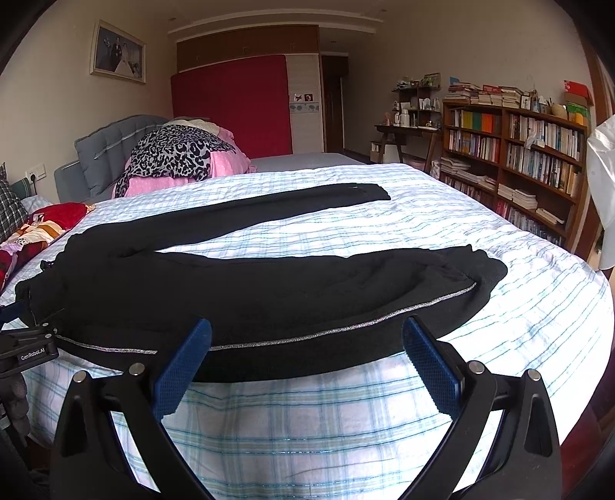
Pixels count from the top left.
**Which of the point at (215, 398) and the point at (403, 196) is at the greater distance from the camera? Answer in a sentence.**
The point at (403, 196), it's more distant.

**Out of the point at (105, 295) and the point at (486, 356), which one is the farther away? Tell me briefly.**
Probably the point at (105, 295).

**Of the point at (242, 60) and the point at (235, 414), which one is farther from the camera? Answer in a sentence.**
The point at (242, 60) is the more distant one.

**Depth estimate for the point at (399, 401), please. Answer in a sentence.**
Its depth is about 131 mm.

